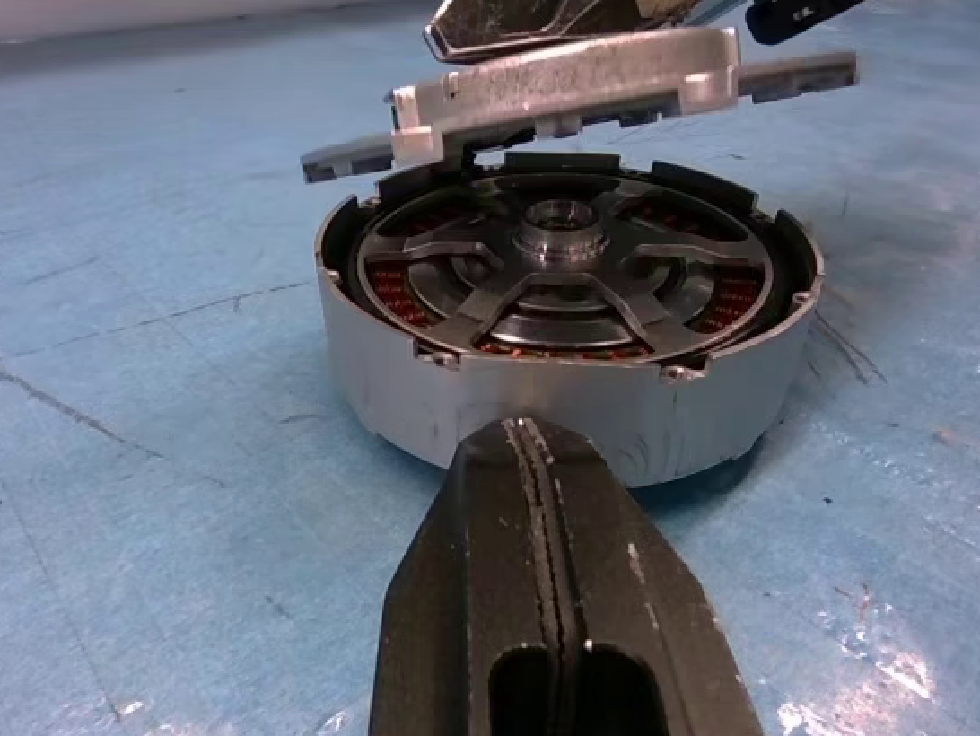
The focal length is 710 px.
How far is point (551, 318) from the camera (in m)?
0.12
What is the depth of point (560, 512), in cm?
7.5
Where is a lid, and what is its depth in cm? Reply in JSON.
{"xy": [568, 83], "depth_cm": 9.7}
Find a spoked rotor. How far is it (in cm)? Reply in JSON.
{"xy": [580, 275], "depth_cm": 12.6}
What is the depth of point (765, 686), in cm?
9.7
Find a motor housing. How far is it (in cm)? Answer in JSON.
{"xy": [480, 403], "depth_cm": 10.7}
